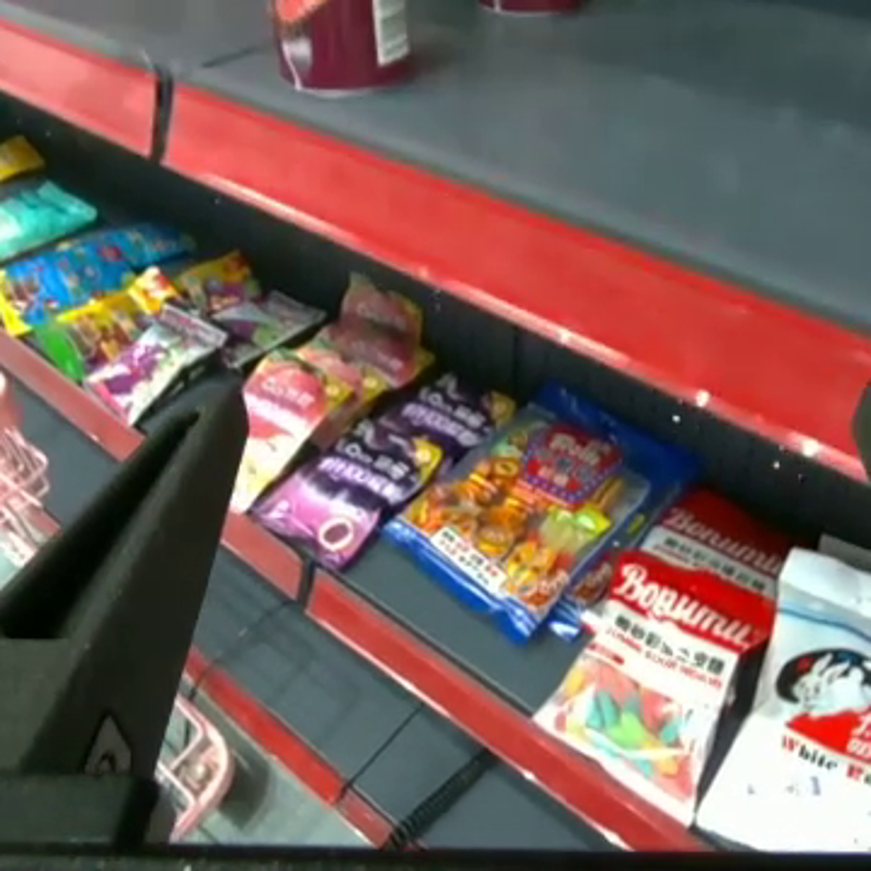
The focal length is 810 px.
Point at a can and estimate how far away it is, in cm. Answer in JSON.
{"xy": [347, 52], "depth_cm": 36.1}
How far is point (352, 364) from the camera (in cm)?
86.2
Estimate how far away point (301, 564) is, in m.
0.710
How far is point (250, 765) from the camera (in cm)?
109.7
